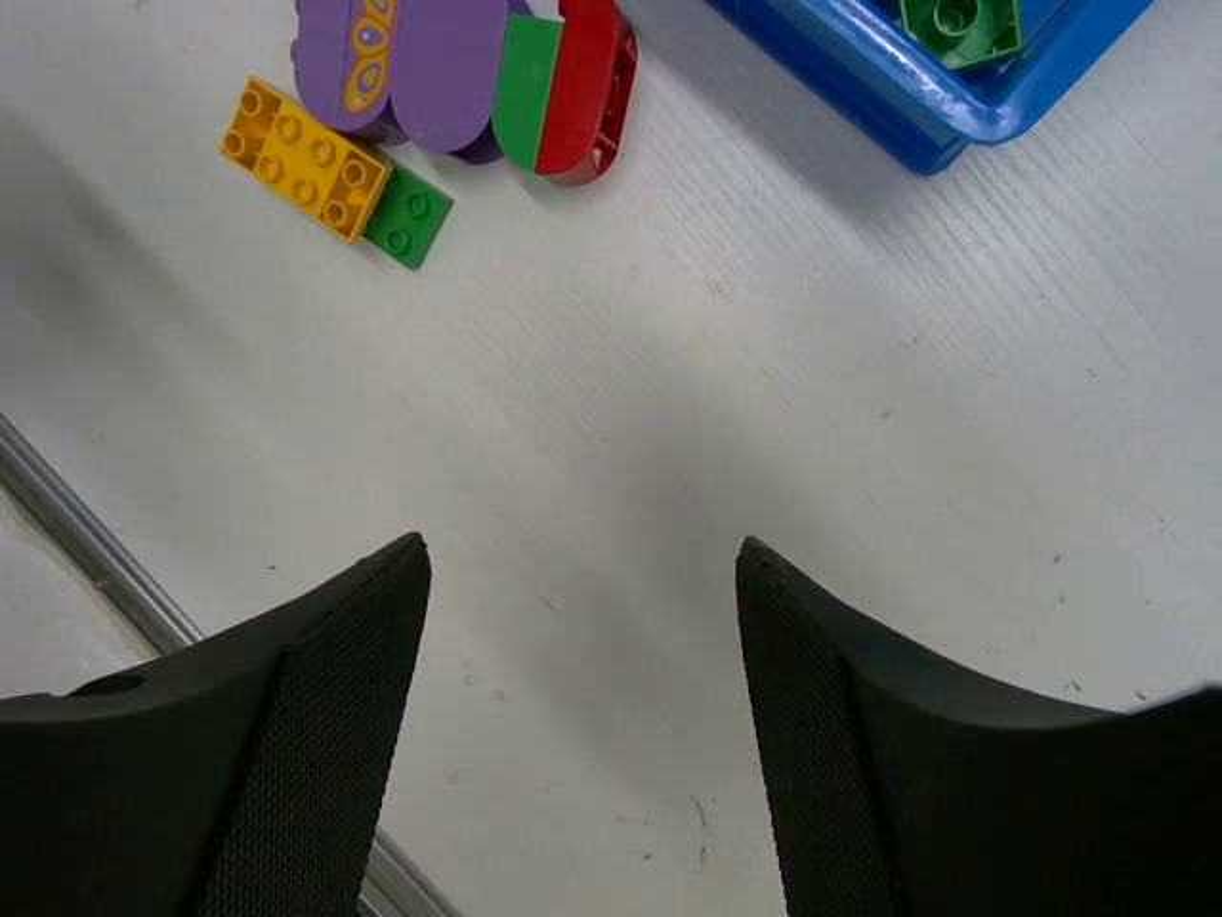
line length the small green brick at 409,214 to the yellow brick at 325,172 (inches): 1.3
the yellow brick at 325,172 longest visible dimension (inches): 2.5
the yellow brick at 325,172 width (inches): 1.2
